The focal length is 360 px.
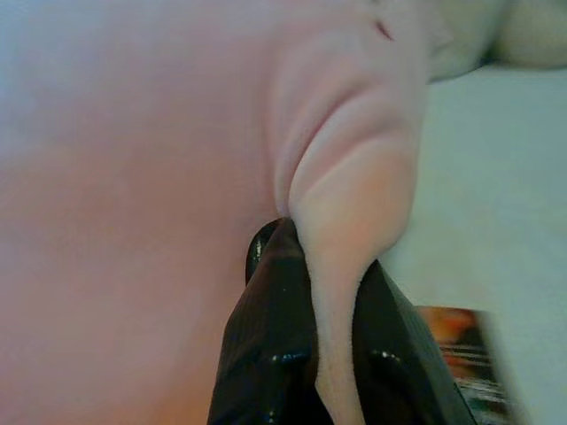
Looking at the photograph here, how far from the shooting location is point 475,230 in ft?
1.36

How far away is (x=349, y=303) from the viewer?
0.06 metres

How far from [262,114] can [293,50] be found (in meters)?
0.02

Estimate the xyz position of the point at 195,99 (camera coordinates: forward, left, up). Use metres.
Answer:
(0.101, 0.024, 0.031)

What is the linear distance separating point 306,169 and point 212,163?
32 mm

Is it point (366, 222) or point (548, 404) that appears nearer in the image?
point (366, 222)

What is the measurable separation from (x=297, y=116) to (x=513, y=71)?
104.1 cm

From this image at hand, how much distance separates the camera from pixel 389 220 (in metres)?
0.07

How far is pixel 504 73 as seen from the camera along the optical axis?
89.7cm

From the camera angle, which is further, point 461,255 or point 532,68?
point 532,68

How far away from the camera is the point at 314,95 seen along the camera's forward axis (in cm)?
9.6

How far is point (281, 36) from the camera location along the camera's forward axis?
0.337 feet

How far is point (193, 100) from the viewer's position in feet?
0.33

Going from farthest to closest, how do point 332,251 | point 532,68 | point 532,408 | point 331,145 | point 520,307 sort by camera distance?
1. point 532,68
2. point 520,307
3. point 532,408
4. point 331,145
5. point 332,251

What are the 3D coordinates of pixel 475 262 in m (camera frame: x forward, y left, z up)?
(0.374, -0.201, -0.054)

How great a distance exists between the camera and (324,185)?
79 mm

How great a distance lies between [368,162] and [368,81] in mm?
28

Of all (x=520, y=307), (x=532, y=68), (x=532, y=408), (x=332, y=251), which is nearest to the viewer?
(x=332, y=251)

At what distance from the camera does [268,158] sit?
0.330ft

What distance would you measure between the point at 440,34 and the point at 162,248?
98.1cm

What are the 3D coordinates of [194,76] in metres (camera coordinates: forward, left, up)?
(0.100, 0.024, 0.037)

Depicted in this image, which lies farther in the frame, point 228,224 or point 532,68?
point 532,68

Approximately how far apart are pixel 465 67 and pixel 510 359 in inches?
31.85
